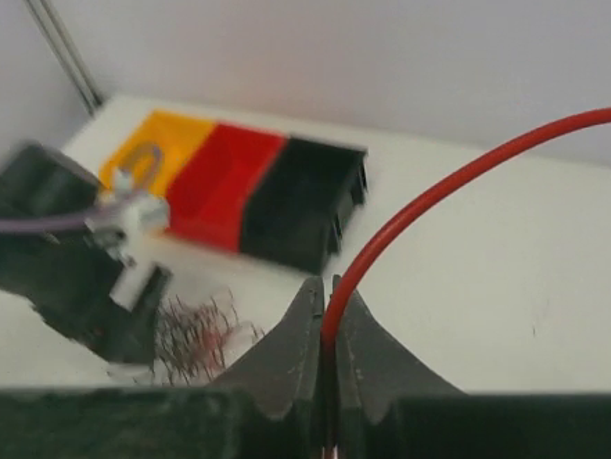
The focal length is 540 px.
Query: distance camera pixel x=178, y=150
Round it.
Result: about 90 centimetres
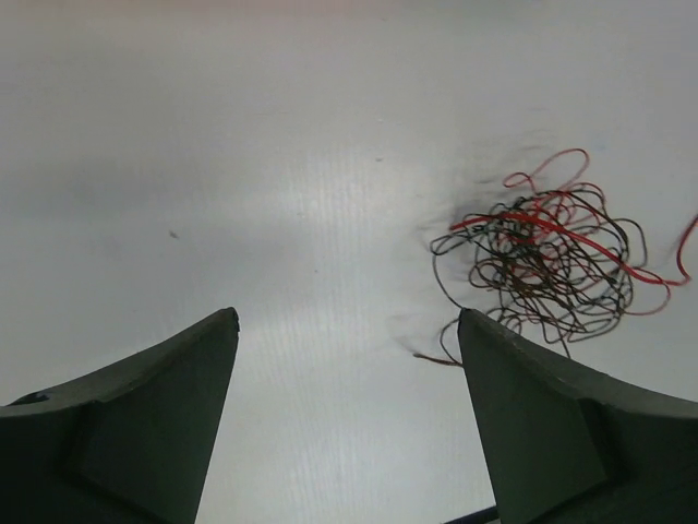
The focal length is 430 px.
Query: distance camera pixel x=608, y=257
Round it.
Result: about 35 centimetres
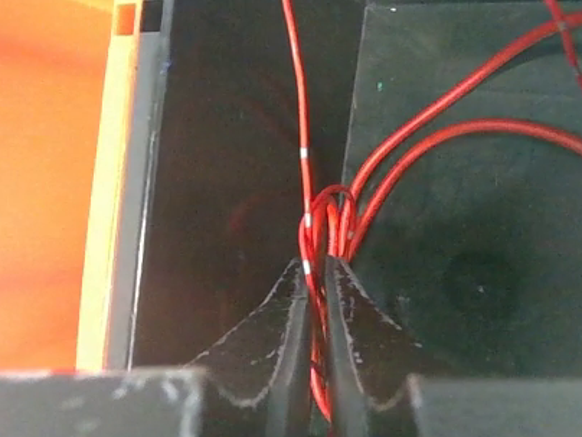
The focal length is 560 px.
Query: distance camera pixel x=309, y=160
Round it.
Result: about 17 centimetres
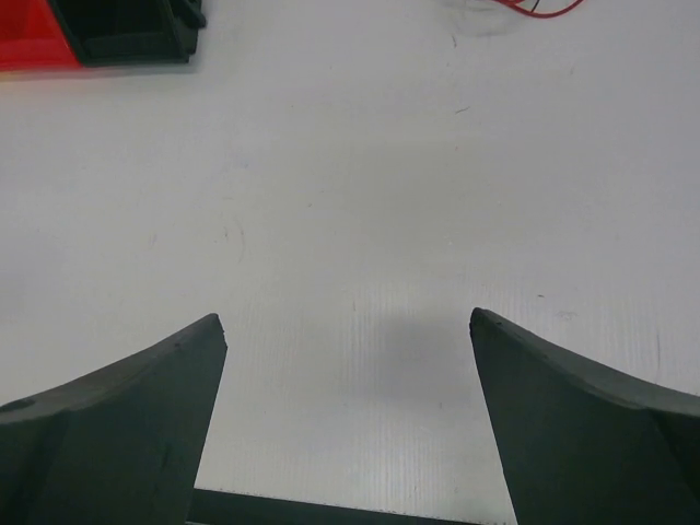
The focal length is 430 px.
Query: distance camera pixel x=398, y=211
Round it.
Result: about 40 centimetres
